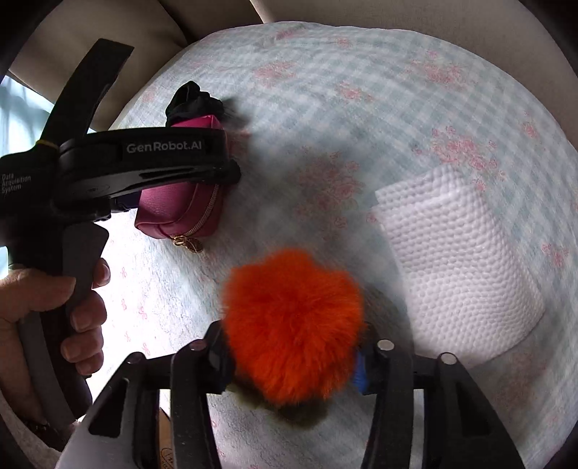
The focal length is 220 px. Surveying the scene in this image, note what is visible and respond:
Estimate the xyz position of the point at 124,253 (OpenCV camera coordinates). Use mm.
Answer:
(-203, 7, 217)

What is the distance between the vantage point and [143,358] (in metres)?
0.07

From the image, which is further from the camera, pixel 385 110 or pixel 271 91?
pixel 271 91

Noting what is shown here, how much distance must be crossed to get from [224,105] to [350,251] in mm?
204

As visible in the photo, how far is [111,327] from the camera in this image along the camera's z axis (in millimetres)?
210

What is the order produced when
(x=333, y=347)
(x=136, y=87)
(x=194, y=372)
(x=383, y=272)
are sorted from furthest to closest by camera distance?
(x=136, y=87), (x=383, y=272), (x=333, y=347), (x=194, y=372)

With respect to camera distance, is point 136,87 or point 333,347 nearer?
point 333,347

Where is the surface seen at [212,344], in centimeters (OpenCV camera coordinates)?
(-3.1, 4.0, 8.1)

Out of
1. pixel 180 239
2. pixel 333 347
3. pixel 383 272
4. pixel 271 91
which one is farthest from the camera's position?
pixel 271 91

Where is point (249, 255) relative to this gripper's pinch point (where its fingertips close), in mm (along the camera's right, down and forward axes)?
(-29, -31, 25)

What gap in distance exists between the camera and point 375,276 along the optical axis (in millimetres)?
122

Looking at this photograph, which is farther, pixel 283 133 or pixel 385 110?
pixel 283 133

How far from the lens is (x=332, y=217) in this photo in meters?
0.14

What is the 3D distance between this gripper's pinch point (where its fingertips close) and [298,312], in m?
0.04

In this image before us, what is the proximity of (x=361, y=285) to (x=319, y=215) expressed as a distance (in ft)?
0.17

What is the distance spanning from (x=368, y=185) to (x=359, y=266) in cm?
5.1

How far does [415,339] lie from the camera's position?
0.10 metres

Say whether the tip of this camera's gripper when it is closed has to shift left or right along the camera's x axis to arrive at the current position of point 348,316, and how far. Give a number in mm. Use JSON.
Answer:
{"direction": "right", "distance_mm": 24}

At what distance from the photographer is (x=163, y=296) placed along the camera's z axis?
0.18 metres

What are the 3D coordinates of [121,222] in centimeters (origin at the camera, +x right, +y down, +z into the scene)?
(-22.3, -3.3, 23.1)

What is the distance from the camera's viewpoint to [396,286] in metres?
0.12

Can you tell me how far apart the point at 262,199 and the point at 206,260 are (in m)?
0.07

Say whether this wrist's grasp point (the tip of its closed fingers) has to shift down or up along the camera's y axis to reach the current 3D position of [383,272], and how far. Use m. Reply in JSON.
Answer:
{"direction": "up", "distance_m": 0.022}

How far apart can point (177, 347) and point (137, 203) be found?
0.14 m

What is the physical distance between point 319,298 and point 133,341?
231mm

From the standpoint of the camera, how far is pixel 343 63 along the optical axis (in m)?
0.16

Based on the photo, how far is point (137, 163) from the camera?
75 mm
